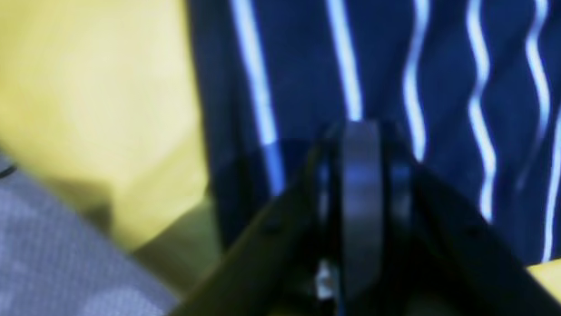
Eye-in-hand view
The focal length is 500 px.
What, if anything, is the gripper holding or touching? Apparently the dark fabric, although the blur makes contact uncertain.
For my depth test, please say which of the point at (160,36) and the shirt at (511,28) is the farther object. The shirt at (511,28)
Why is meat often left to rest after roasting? Resting allows the meat to retain more of its juices when it is carved.
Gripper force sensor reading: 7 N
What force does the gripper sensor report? 7 N
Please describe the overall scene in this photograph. The photograph is a blurry close-up of dark fabric lying on a yellow surface. A grey area is visible at the lower left, and a dark, out-of-focus shape, apparently the gripper, appears at the bottom.
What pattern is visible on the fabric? The fabric has thin, pale stripes on a dark navy background.
